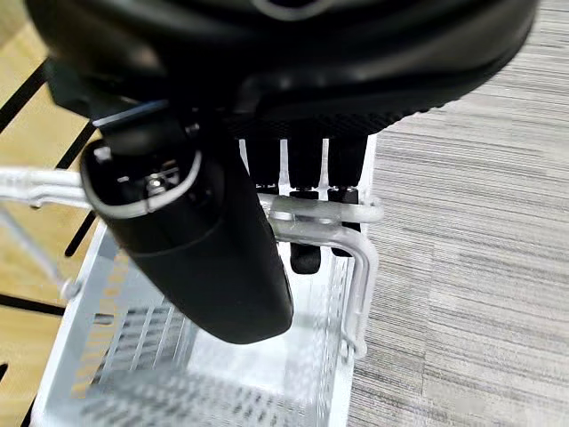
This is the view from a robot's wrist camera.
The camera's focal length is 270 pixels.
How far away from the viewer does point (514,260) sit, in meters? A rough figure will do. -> Roughly 0.58 meters from the viewpoint.
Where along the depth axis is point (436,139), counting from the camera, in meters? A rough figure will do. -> It's roughly 0.77 meters from the lens.
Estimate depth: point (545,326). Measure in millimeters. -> It's about 517 millimeters away.
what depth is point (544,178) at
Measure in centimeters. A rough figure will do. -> Looks like 66 centimeters.
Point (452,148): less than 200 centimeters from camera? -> yes
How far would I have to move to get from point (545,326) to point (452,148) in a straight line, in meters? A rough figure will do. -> Around 0.47 meters.
